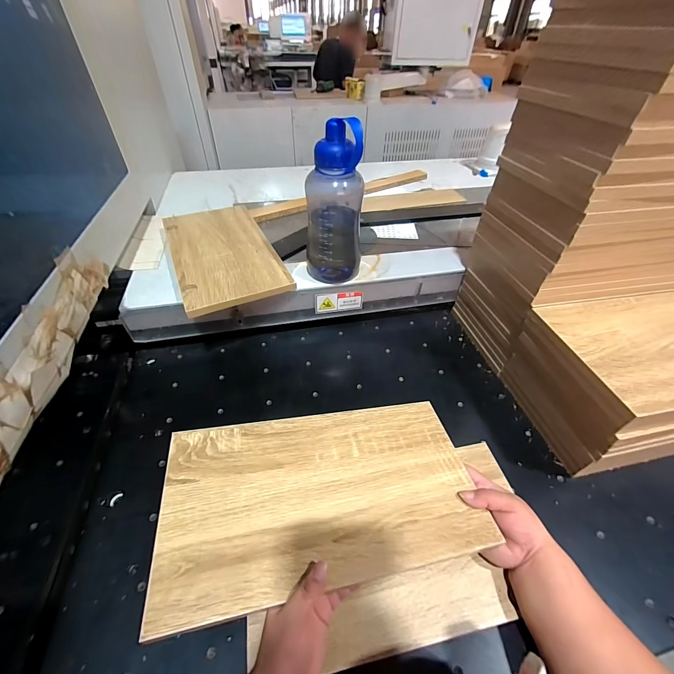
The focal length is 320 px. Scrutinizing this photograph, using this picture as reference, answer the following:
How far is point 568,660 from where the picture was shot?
29.2 cm

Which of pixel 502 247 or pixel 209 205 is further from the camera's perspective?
pixel 209 205

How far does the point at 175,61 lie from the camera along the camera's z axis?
1547mm

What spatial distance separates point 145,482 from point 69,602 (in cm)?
14.2

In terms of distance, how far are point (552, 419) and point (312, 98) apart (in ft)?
8.349

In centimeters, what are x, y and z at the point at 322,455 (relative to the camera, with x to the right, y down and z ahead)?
(-1.9, 15.2, 40.9)

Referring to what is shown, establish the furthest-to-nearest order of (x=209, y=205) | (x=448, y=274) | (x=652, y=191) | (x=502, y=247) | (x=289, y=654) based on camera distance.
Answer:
(x=209, y=205), (x=448, y=274), (x=502, y=247), (x=652, y=191), (x=289, y=654)

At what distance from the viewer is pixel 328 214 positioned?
0.551 m

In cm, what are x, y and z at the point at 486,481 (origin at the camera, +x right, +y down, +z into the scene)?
(19.2, 18.5, 40.9)

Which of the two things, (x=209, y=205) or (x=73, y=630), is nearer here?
(x=73, y=630)

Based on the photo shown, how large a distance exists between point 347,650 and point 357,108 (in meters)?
2.551

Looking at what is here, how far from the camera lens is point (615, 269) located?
48.7 centimetres

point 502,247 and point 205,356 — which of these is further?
point 205,356

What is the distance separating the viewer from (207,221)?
2.446ft

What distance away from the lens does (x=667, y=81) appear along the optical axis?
30.2 cm

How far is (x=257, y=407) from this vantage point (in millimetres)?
557

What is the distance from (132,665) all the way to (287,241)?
2.304 ft

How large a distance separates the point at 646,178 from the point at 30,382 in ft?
2.466

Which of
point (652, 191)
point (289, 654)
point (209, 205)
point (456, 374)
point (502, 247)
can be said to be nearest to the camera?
point (289, 654)

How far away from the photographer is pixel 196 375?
0.605 metres

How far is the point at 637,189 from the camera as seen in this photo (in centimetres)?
38.8

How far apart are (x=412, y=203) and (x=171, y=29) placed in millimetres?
1541

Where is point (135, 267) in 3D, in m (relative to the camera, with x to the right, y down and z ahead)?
(-0.427, -0.147, 0.676)
